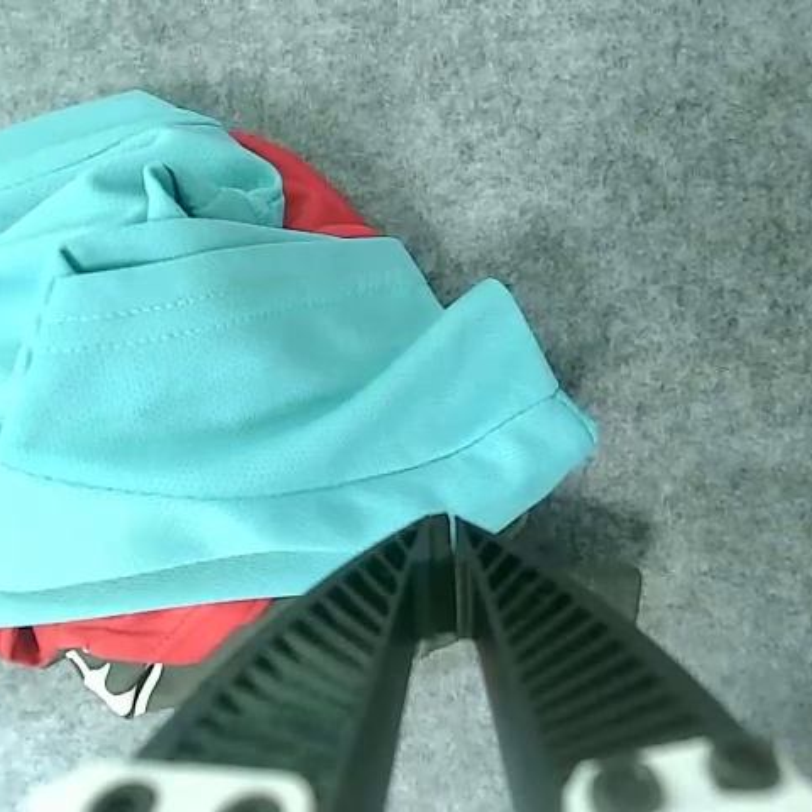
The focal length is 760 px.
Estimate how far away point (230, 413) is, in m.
0.178
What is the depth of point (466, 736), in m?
0.270
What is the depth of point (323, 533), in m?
0.192
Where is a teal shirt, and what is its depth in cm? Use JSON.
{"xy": [215, 398], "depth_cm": 17.6}
